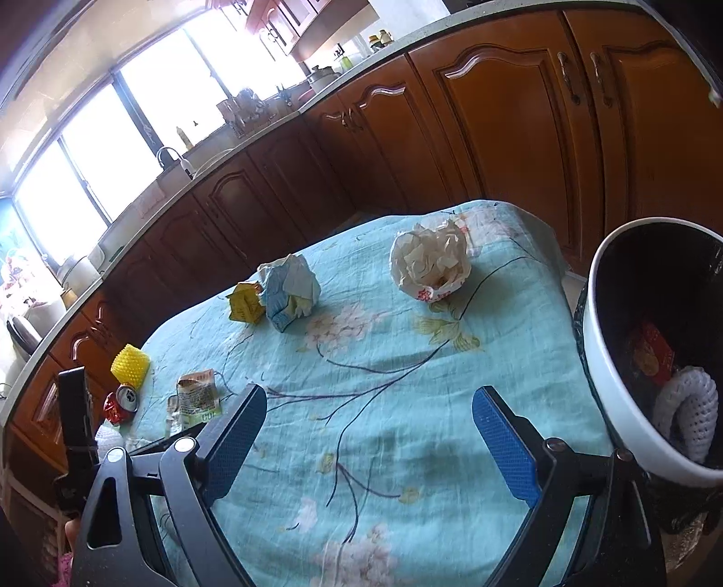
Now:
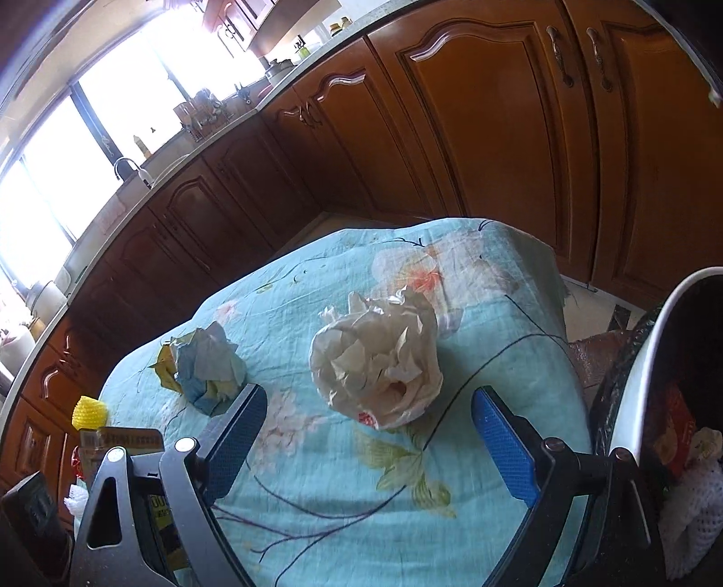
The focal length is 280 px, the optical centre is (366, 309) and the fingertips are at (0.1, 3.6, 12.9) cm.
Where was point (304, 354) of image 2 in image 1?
[370, 280]
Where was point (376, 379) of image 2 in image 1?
[431, 267]
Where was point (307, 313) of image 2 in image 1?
[370, 257]
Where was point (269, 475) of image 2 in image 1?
[342, 354]
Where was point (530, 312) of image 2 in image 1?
[525, 248]
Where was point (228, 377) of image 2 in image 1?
[308, 295]
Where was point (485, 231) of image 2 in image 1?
[498, 206]
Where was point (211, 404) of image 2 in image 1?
[286, 320]
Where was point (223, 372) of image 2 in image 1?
[304, 290]
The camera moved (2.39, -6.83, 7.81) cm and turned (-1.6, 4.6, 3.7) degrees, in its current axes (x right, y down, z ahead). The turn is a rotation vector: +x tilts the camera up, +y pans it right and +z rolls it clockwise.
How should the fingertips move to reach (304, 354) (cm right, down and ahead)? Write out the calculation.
In image 1: (370, 280)
Lens distortion: small
With the camera's turn undone = (370, 280) rotated by (1.6, -4.6, -3.7) degrees = (345, 273)
Disparity in y = 273 - 354 = -81 px
Pixels from centre = 273 - 309 = -36 px
Depth = (focal length * move down - pixels from centre * move ahead) / disparity = (280 * (-6.83) - (-36) * 7.81) / (-81) = (-1912.4 - (-281.16)) / (-81) = -1631.24 / (-81) = 20.1 cm
Right of the camera: about -4.6 cm
Down from the camera: about 3.3 cm
Offset = (right, down, depth) - fingertips = (-4.6, 3.3, 20.1) - (0.1, 3.6, 12.9) = (-4.7, -0.3, 7.2) cm
If I closed now, would that point be between the fingertips? no
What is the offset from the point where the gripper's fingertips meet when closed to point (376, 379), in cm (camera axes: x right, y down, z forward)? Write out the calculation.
In image 1: (431, 267)
Lens distortion: small
With the camera's turn undone = (431, 267) rotated by (1.6, -4.6, -3.7) degrees = (405, 256)
Disparity in y = 256 - 379 = -123 px
Pixels from centre = 256 - 309 = -53 px
Depth = (focal length * move down - pixels from centre * move ahead) / disparity = (280 * (-6.83) - (-53) * 7.81) / (-123) = (-1912.4 - (-413.93)) / (-123) = -1498.47 / (-123) = 12.2 cm
Right of the camera = (x - centre x) * depth / focal length = (376 - 366) * 12.2 / 280 = 0.4 cm
Down from the camera = (y - centre y) * depth / focal length = (379 - 309) * 12.2 / 280 = 3.0 cm
Offset = (right, down, depth) - fingertips = (0.4, 3.0, 12.2) - (0.1, 3.6, 12.9) = (0.3, -0.6, -0.7) cm
If I closed now, would that point be between the fingertips? yes
